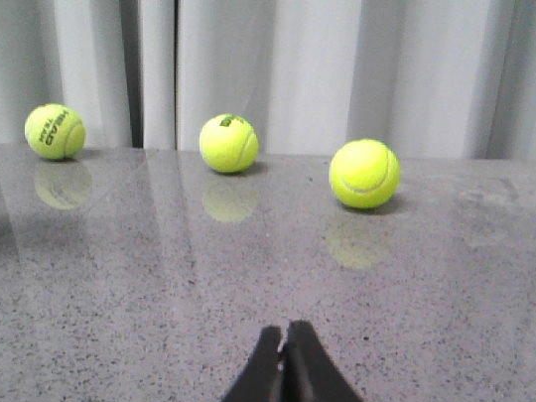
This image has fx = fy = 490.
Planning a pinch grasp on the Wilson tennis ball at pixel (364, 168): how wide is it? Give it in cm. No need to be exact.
6 cm
